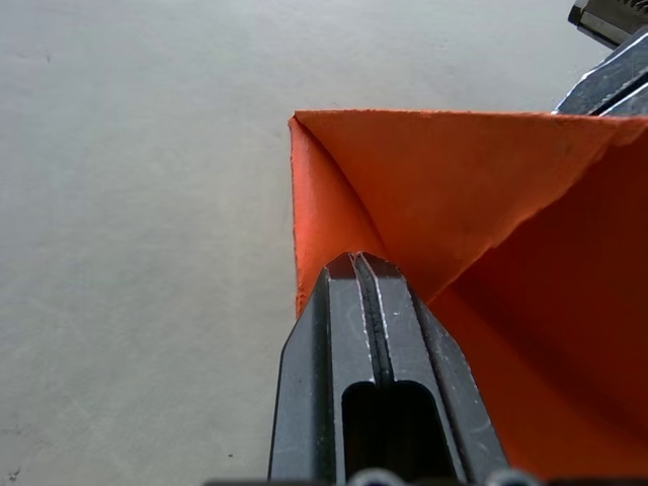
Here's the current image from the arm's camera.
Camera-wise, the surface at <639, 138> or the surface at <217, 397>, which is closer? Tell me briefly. That would be the surface at <639, 138>.
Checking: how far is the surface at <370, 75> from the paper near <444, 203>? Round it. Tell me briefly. About 11 centimeters apart.
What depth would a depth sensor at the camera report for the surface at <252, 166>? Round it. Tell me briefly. It's roughly 12 centimeters from the lens.
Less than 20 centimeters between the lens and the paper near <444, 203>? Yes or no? Yes.
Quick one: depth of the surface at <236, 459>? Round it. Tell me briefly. The camera is 8 centimeters from the surface at <236, 459>.
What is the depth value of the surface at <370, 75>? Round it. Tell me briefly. I'd estimate 17 centimeters.
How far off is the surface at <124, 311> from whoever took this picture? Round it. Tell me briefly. About 9 centimeters from the camera.
